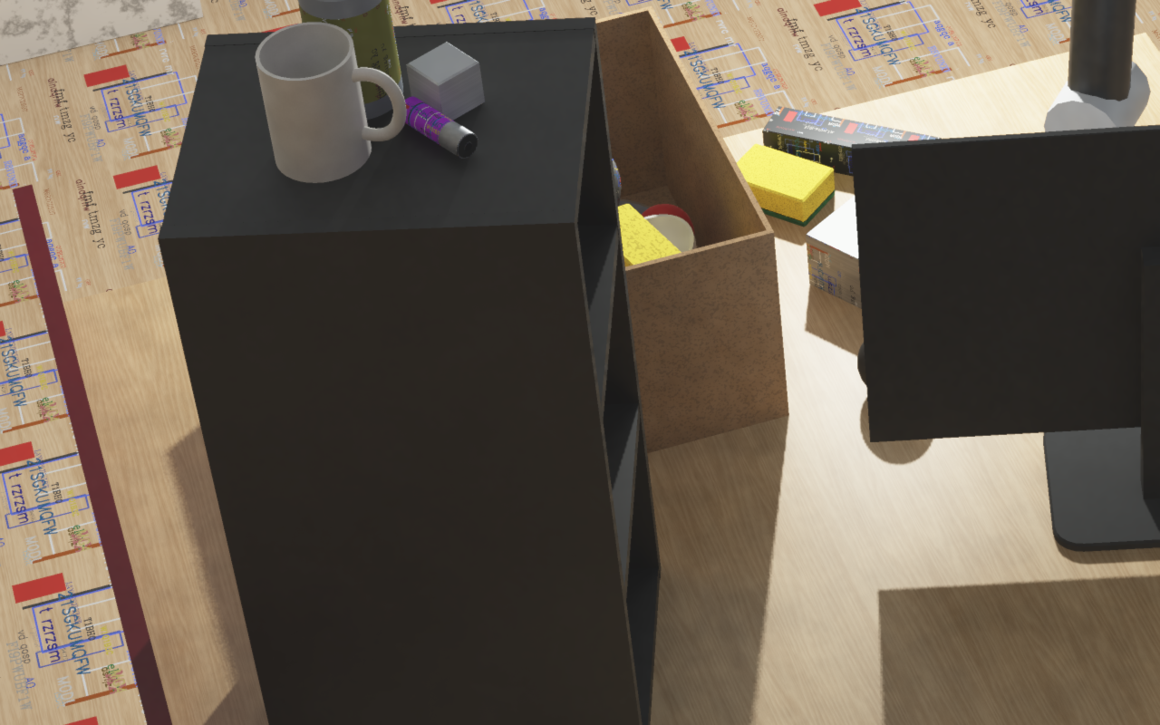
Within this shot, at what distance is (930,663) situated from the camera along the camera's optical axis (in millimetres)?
3053

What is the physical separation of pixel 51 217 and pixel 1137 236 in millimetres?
2178

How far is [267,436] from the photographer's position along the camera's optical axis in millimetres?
2749

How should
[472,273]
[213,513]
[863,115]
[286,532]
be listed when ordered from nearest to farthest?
[472,273] → [286,532] → [213,513] → [863,115]

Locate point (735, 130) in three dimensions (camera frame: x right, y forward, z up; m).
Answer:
(0.211, 4.819, 0.316)

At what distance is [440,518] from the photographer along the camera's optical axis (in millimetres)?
2796

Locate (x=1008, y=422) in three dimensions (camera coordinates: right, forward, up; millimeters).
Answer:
(380, 3146, -53)

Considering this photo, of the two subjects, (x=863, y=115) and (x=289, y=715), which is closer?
(x=289, y=715)

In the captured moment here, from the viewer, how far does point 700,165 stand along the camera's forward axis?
3.40 m

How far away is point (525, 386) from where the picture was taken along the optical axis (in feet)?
8.85

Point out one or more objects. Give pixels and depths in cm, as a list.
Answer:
- battery (439, 128): 266.2 cm
- mug (320, 101): 261.1 cm

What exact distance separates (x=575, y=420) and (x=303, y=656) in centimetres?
35.3

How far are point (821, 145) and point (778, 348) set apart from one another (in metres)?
0.38

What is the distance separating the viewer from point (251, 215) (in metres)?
2.64

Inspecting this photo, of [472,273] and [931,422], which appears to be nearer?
[472,273]

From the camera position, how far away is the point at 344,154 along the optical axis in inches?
104.27

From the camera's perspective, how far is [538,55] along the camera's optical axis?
2.75 meters

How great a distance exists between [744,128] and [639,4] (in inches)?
13.39
